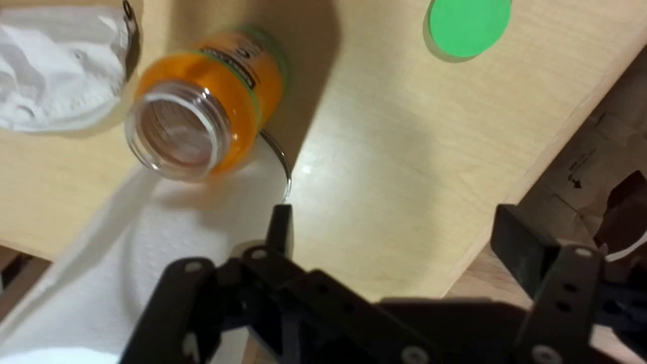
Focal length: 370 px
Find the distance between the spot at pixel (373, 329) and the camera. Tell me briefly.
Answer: About 7.6 cm.
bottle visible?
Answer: Yes.
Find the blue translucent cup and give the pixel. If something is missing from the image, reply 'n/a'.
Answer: n/a
